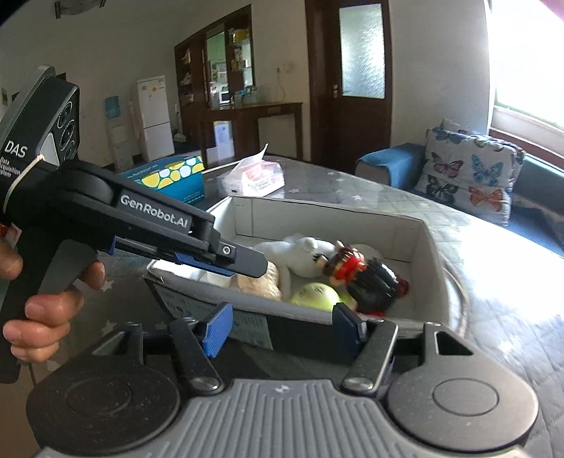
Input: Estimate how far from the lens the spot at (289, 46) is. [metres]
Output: 2.093
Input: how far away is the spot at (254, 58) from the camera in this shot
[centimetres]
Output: 246.2
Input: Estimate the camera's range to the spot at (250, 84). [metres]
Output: 2.857
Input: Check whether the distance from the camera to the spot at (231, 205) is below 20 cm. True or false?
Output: false
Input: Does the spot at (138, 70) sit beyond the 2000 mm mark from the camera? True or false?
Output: true
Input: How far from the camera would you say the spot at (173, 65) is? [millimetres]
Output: 3606
